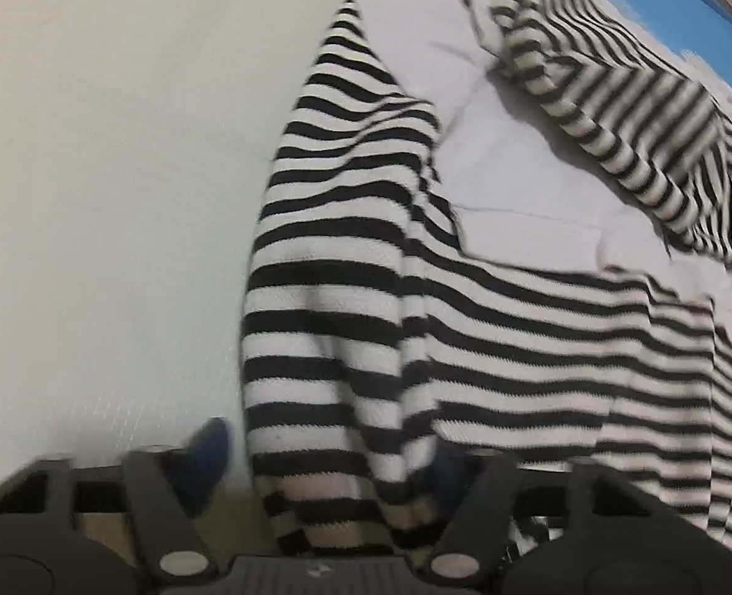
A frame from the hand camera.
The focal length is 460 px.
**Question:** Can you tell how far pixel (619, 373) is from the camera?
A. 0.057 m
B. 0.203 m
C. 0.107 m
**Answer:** B

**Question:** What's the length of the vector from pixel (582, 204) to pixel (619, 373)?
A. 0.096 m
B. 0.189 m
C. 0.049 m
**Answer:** A

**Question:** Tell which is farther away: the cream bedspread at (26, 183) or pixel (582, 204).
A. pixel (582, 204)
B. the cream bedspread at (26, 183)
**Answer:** A

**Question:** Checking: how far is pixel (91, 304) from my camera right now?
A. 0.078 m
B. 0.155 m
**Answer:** B

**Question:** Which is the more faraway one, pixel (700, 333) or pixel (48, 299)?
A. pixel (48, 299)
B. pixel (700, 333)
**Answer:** B

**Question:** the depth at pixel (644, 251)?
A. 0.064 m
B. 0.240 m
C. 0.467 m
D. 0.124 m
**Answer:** B

